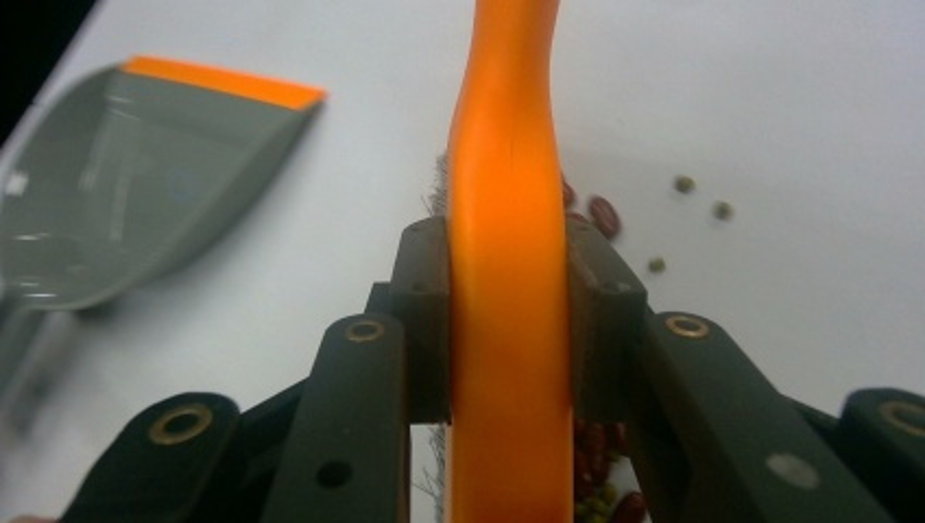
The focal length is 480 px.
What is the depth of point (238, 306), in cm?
21.6
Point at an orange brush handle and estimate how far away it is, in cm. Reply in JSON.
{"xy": [509, 445], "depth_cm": 8.0}
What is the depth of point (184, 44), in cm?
29.6
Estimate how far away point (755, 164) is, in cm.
15.2
